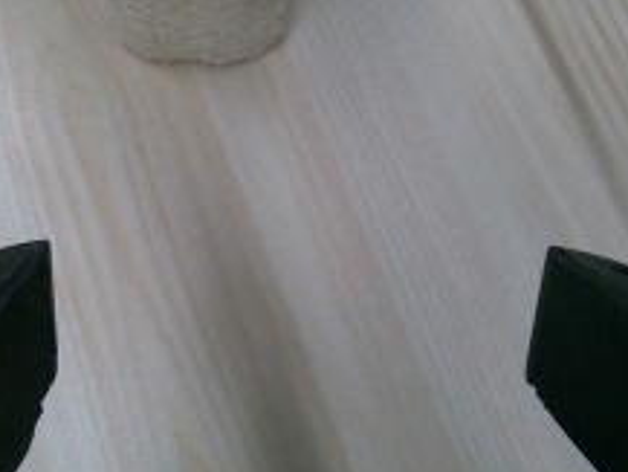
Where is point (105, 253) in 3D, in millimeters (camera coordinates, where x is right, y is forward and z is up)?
(-58, 169, -5)

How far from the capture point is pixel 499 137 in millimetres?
188

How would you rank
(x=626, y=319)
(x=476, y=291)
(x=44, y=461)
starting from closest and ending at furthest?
(x=626, y=319)
(x=44, y=461)
(x=476, y=291)

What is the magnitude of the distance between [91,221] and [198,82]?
51mm

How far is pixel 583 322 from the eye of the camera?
3.61 inches

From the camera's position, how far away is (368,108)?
0.606 feet

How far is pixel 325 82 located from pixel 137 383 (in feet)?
0.33

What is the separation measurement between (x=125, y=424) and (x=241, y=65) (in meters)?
0.11

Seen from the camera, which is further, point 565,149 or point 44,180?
point 565,149

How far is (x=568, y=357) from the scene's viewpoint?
0.310 feet

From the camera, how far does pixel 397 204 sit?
0.18 meters

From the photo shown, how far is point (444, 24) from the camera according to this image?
0.628 feet

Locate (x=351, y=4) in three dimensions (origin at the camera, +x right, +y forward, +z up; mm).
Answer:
(11, 189, 69)

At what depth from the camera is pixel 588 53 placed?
195 millimetres

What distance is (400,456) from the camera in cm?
17.1

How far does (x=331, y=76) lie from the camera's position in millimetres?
185

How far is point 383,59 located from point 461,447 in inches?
4.33

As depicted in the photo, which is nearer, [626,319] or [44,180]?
[626,319]

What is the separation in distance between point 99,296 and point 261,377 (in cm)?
4.9

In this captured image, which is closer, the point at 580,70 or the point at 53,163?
the point at 53,163

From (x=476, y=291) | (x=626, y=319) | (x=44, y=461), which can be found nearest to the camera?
(x=626, y=319)

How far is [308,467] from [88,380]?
0.06m

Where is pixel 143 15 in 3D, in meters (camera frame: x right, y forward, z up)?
(-0.044, 0.156, 0.056)
